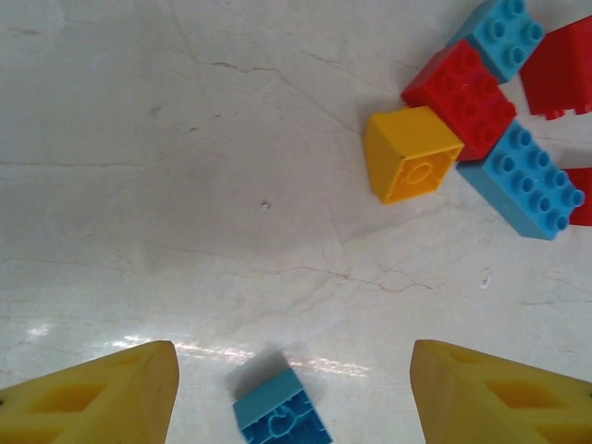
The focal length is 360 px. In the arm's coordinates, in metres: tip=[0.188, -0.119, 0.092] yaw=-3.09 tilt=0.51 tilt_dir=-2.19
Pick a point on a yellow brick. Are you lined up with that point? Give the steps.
Yellow brick: at (412, 148)
Spot straight below the gripper: (237, 291)
Offset right in the picture ≈ 0.068 m
Offset up in the picture ≈ 0.062 m
Picture right, in the arm's axes = (cos(yaw), sin(yaw)) = (cos(-3.09), sin(-3.09)) = (-0.999, -0.052)
Picture up, in the arm's axes = (-sin(yaw), cos(yaw)) = (0.052, -0.999)
Move = offset right × picture right + offset up × picture up = 0.068 × (-0.999, -0.052) + 0.062 × (0.052, -0.999) = (-0.065, -0.065) m
Goal = tip + move = (0.188, -0.119) + (-0.065, -0.065) = (0.123, -0.184) m
Length of the move = √((-0.065)² + (-0.065)²) = 0.092 m
Lined up (within 0.02 m)? 0.092 ≥ 0.02, so no
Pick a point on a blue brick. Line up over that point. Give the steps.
Blue brick: at (500, 30)
Spot straight below the gripper: (237, 291)
Offset right in the picture ≈ 0.122 m
Offset up in the picture ≈ 0.121 m
Picture right, in the arm's axes = (cos(yaw), sin(yaw)) = (cos(-3.09), sin(-3.09)) = (-0.999, -0.052)
Picture up, in the arm's axes = (-sin(yaw), cos(yaw)) = (0.052, -0.999)
Move = offset right × picture right + offset up × picture up = 0.122 × (-0.999, -0.052) + 0.121 × (0.052, -0.999) = (-0.116, -0.127) m
Goal = tip + move = (0.188, -0.119) + (-0.116, -0.127) = (0.072, -0.246) m
Length of the move = √((-0.116)² + (-0.127)²) = 0.172 m
Lined up already (within 0.02 m)? 0.172 ≥ 0.02, so no
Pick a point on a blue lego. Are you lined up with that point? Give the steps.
Blue lego: at (535, 196)
Spot straight below the gripper: (237, 291)
Offset right in the picture ≈ 0.149 m
Offset up in the picture ≈ 0.041 m
Picture right, in the arm's axes = (cos(yaw), sin(yaw)) = (cos(-3.09), sin(-3.09)) = (-0.999, -0.052)
Picture up, in the arm's axes = (-sin(yaw), cos(yaw)) = (0.052, -0.999)
Move = offset right × picture right + offset up × picture up = 0.149 × (-0.999, -0.052) + 0.041 × (0.052, -0.999) = (-0.147, -0.049) m
Goal = tip + move = (0.188, -0.119) + (-0.147, -0.049) = (0.041, -0.168) m
Length of the move = √((-0.147)² + (-0.049)²) = 0.155 m
Lined up (within 0.02 m)? 0.155 ≥ 0.02, so no
